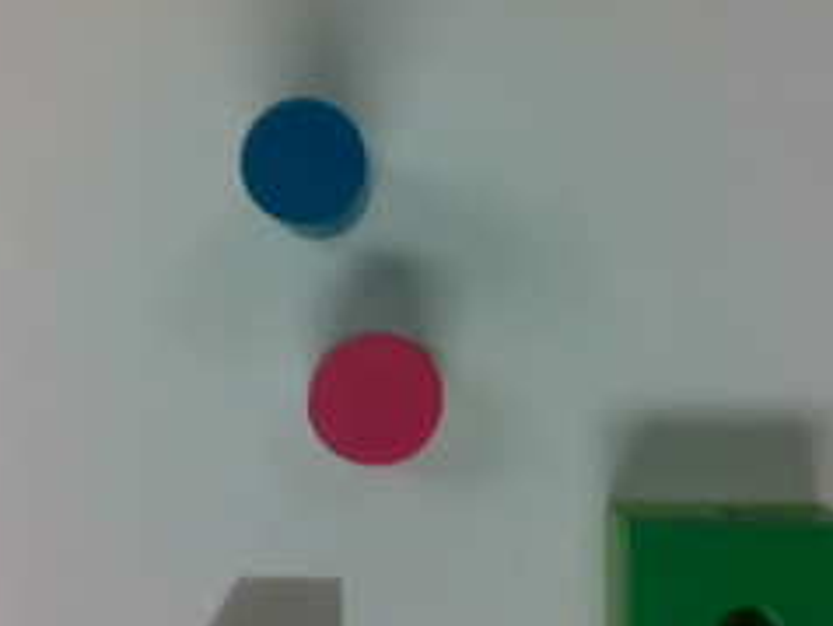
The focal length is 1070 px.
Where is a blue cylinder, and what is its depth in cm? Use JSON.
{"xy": [306, 166], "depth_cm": 24.2}
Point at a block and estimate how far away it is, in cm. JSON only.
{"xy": [736, 613], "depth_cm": 29.6}
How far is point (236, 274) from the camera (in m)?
0.301
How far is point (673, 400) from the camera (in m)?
0.302
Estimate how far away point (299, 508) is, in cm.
30.2
